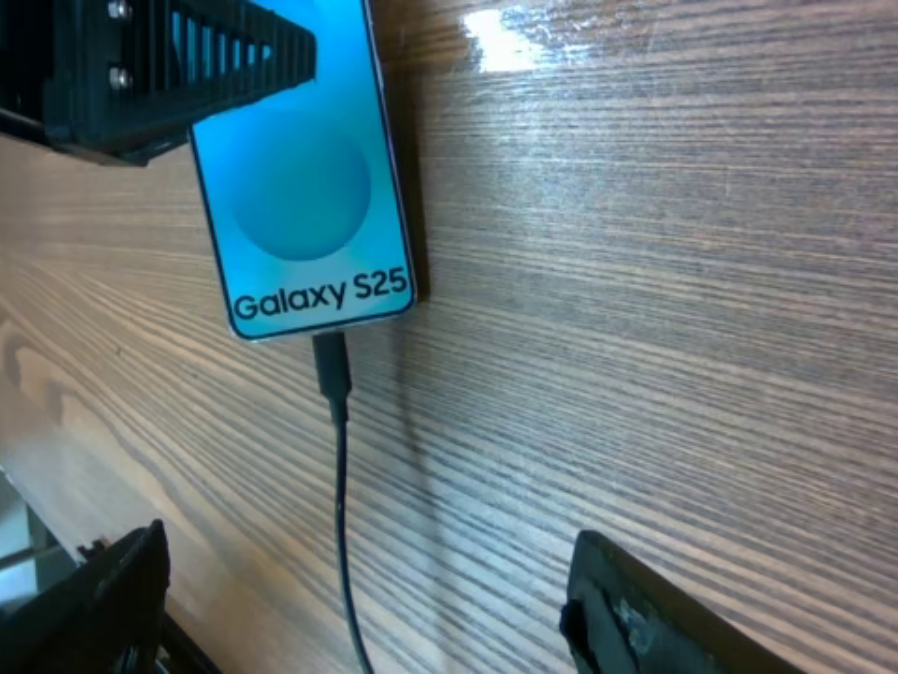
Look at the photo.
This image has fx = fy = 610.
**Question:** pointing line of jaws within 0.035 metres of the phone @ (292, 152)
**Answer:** nope

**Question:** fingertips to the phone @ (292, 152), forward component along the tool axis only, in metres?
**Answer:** 0.146 metres

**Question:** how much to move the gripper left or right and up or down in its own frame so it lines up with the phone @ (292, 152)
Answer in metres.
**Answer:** left by 0.027 metres, up by 0.041 metres

